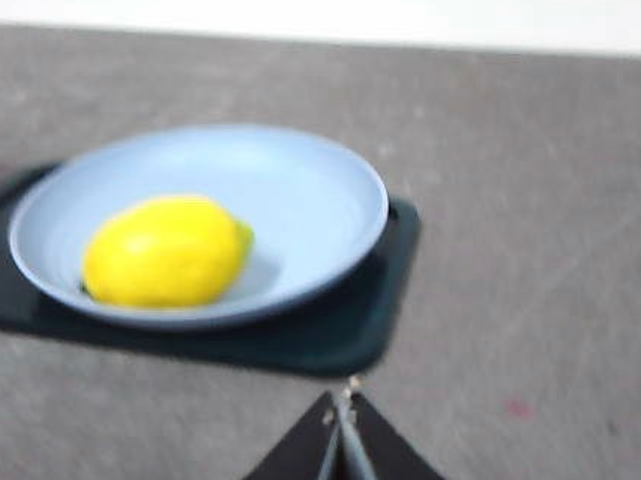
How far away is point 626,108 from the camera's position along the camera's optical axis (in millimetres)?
561

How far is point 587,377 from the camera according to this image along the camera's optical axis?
0.29 metres

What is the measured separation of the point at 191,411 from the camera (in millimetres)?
284

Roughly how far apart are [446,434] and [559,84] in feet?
1.44

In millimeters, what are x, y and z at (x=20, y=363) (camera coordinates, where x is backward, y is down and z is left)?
(-312, 57, 137)

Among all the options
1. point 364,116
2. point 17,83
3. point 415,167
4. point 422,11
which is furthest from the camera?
point 422,11

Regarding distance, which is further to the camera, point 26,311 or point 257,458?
point 26,311

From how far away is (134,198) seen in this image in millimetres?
416

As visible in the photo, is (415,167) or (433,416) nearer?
(433,416)

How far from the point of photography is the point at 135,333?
12.61 inches

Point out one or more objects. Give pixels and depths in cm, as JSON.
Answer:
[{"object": "lemon", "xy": [162, 251], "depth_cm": 29.9}, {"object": "black tray", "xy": [331, 326], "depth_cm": 32.3}, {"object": "plate", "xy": [299, 200], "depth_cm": 41.0}]

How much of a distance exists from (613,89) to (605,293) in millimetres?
320

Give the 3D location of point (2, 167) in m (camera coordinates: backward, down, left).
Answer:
(-0.486, -0.050, 0.222)

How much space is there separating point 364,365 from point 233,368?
0.06 metres

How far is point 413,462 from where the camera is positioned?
0.320 feet

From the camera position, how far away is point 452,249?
1.268ft

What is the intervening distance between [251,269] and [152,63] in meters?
0.39

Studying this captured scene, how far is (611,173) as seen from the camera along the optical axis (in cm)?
46.1
